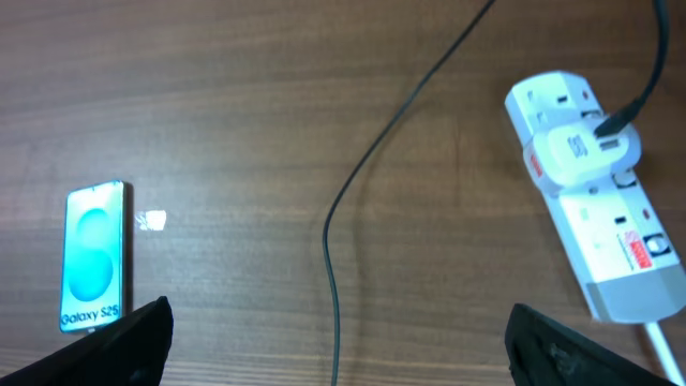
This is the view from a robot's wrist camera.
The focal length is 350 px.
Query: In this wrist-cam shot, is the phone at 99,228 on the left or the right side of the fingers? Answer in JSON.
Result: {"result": "left"}
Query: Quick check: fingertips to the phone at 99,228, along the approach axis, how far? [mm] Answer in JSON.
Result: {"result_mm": 230}
